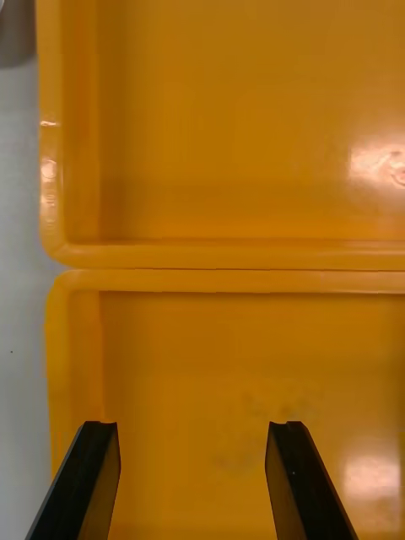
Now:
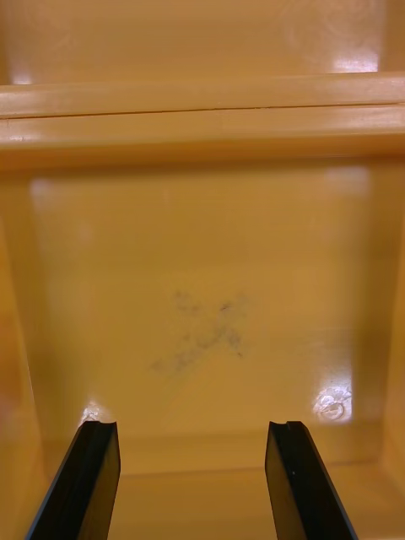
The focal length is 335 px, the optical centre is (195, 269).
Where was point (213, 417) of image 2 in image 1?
[266, 515]
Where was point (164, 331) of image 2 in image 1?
[227, 428]
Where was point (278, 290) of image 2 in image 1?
[333, 398]
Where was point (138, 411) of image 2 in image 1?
[195, 503]
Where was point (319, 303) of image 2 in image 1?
[370, 412]
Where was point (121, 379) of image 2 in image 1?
[182, 470]
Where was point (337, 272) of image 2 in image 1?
[388, 386]
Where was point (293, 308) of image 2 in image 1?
[346, 415]
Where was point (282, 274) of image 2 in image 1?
[337, 384]
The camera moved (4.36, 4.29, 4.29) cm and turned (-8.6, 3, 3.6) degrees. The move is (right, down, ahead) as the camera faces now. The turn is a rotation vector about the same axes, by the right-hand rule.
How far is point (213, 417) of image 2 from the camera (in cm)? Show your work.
Match in image 1: (266, 515)
Lens distortion: too large to triangulate
Depth ≈ 28.3 cm
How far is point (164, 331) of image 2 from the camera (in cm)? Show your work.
Match in image 1: (227, 428)
Lens distortion: small
Without the rotation = (227, 428) rotated by (8.6, -3, -3.6) degrees = (216, 368)
Disparity in x = 216 - 164 = 52 px
Pixels from centre = 216 - 195 = 21 px
Depth = (focal length × move right - pixels from centre × move ahead) / disparity = (335 × 4.36 - 21 × 4.29) / 52 = (1460.6 - 90.09) / 52 = 1370.51 / 52 = 26.4 cm
